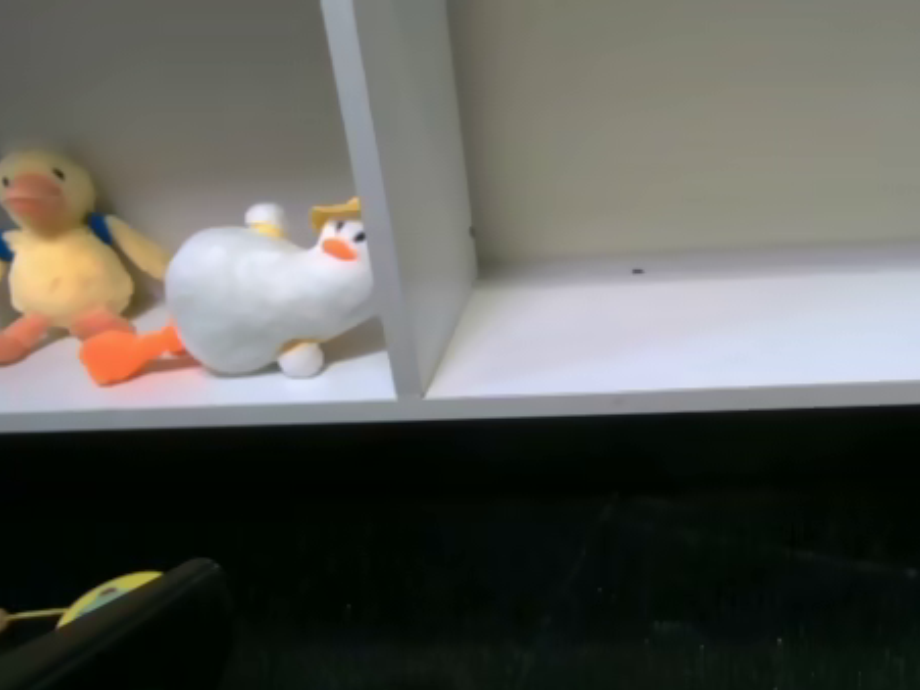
Suppose a bug flipped the camera feed horizontally. Would the white plush duck at 270,297 then show up to the left or right of the yellow plush duck at 70,278?
left

Suppose wrapping paper unrolled sideways across the frame reached the yellow plush duck at 70,278 first and the white plush duck at 270,297 second. Which edge, right or left, did it start at?
left

